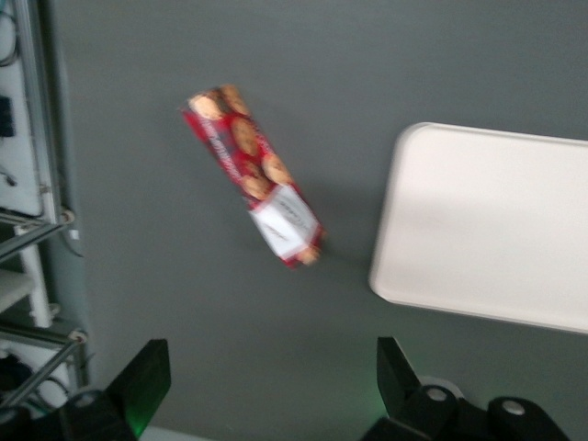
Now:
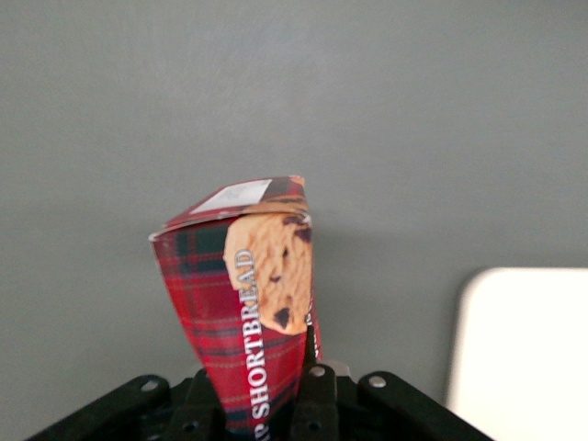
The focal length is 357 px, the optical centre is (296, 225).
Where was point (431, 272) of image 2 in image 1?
[342, 104]
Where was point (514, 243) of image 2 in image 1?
[397, 89]
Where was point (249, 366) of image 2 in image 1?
moved
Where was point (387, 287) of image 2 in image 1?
[315, 111]
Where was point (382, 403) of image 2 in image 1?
on the gripper
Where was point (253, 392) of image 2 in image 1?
moved
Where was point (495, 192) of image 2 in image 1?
[387, 52]
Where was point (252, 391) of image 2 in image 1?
moved
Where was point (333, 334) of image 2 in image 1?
[282, 139]
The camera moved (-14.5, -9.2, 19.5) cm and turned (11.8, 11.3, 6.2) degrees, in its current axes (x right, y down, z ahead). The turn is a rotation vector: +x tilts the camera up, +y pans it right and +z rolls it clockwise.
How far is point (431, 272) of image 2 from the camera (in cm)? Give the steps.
Match in image 1: (342, 104)
Lens distortion: small
Without the rotation = (342, 104) rotated by (-11.8, -11.3, -6.2) degrees = (262, 182)
Disparity in x = 262 - 431 = -169 px
Pixels from centre = 262 - 296 = -34 px
Depth = (focal length * move right - pixels from centre * move ahead) / disparity = (357 * (-14.5) - (-34) * 19.5) / (-169) = (-5176.5 - (-663)) / (-169) = -4513.5 / (-169) = 26.7 cm
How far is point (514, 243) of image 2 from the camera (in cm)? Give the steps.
Match in image 1: (397, 89)
Lens distortion: small
Without the rotation = (397, 89) rotated by (-11.8, -11.3, -6.2) degrees = (311, 166)
Disparity in x = 311 - 514 = -203 px
Pixels from centre = 311 - 296 = 15 px
Depth = (focal length * move right - pixels from centre * move ahead) / disparity = (357 * (-14.5) - 15 * 19.5) / (-203) = (-5176.5 - 292.5) / (-203) = -5469 / (-203) = 26.9 cm
